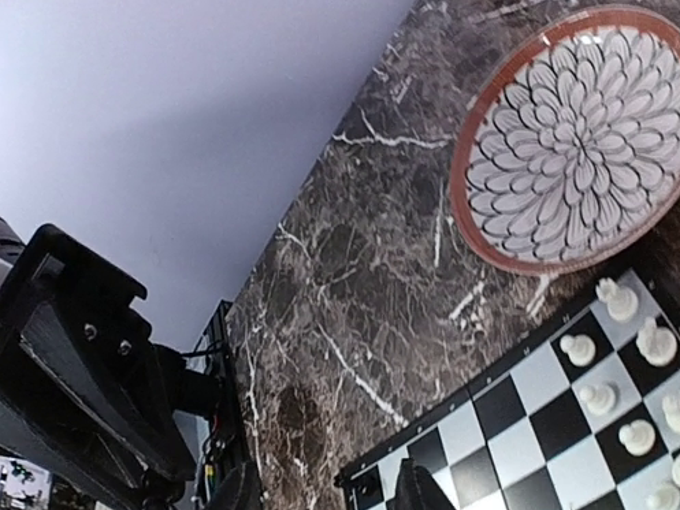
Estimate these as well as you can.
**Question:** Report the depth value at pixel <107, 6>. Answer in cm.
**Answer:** 54.3 cm.

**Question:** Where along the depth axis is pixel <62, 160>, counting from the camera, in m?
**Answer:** 0.621 m.

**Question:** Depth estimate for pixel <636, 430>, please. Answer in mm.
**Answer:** 182 mm.

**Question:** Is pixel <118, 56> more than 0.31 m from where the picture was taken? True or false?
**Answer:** True.

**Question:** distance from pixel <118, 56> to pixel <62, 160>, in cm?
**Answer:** 18.1 cm.

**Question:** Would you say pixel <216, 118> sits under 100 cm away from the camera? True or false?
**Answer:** True.

